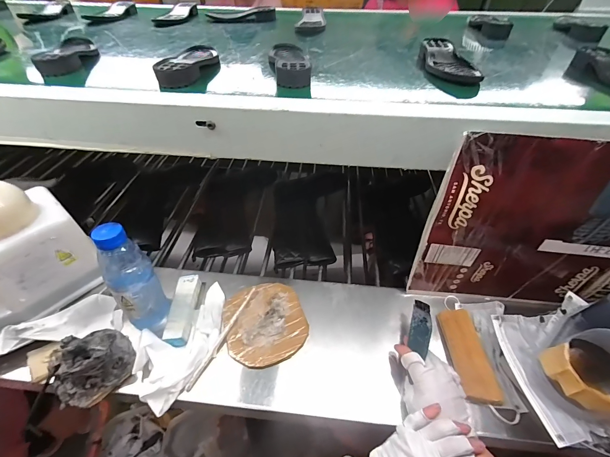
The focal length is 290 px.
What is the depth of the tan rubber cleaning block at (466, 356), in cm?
48.7
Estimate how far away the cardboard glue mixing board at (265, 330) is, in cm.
53.2
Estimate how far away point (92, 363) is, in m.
0.413
